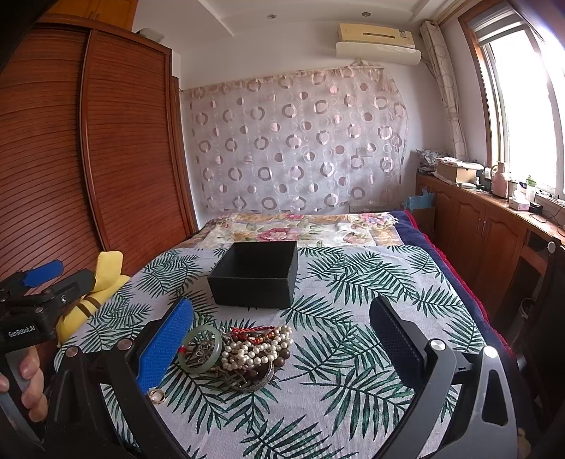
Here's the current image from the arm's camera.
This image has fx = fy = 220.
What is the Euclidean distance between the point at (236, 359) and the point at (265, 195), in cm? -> approximately 213.3 centimeters
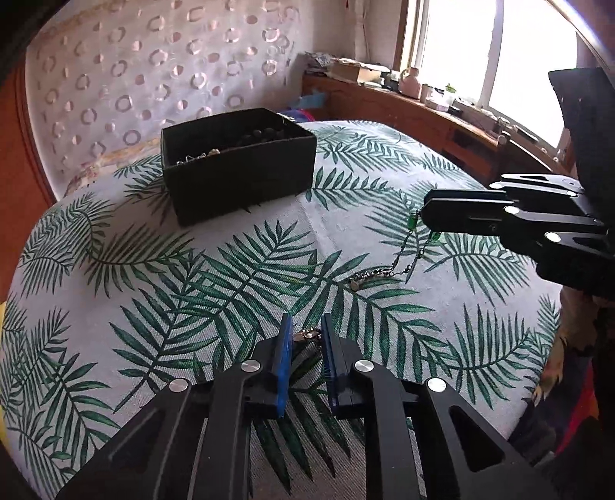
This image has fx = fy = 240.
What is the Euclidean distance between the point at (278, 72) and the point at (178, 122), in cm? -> approximately 97.0 centimeters
